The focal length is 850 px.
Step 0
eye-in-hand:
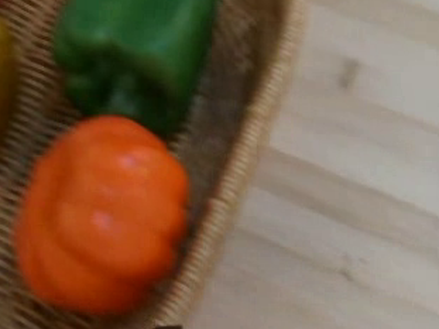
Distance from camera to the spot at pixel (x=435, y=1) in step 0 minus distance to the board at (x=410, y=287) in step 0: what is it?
79 mm
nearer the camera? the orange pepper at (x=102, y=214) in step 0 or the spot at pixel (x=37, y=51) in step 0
The orange pepper at (x=102, y=214) in step 0
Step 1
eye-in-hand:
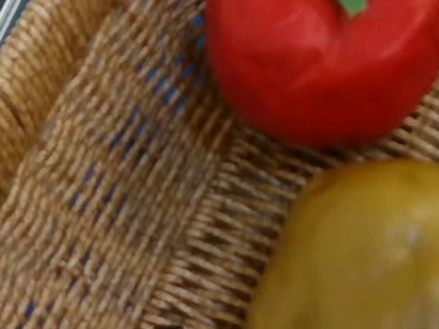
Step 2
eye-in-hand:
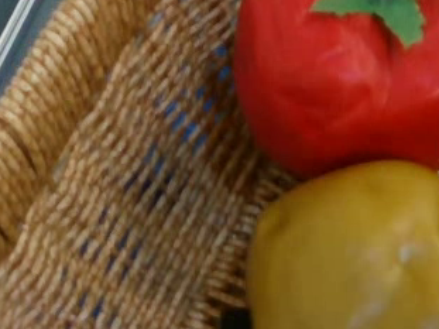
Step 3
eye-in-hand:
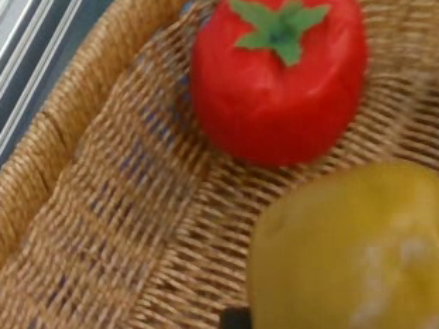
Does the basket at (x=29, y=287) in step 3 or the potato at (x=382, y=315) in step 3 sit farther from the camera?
The basket
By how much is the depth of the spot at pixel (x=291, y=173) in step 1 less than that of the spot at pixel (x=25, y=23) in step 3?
214 mm
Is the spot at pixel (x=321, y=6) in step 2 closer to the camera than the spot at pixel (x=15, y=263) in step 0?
Yes
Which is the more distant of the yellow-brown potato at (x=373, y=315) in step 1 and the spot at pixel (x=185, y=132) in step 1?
The spot at pixel (x=185, y=132) in step 1
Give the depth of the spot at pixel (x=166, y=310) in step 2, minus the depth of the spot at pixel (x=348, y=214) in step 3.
73 mm
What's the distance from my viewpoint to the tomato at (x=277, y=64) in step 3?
318 mm
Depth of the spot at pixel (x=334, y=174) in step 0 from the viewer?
422 mm
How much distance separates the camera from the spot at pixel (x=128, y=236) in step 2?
235 mm
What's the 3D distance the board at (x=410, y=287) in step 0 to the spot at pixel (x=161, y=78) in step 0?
149 mm
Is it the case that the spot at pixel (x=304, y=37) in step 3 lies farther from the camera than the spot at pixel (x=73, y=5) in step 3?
No
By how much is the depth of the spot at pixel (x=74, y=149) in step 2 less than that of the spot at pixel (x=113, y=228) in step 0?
113 mm
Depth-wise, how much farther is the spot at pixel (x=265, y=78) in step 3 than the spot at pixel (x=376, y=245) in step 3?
161 mm
